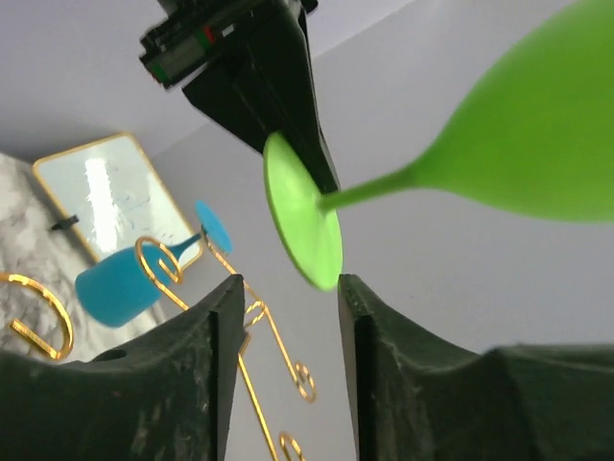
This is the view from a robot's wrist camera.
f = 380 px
Q: Out of the point at (396, 434) and the point at (401, 89), which one is the farther away?
A: point at (401, 89)
Q: Is distance camera to the point at (235, 235) smaller than 170 centimeters?
A: Yep
Q: Which has the larger depth value, the point at (397, 62) or the point at (594, 38)?
A: point at (397, 62)
Q: Give the depth of the point at (116, 150) relative to the camera. (Unit: cm)
A: 74.3
Q: Quick one: depth of the point at (368, 192)? (Unit: cm)
A: 15.6
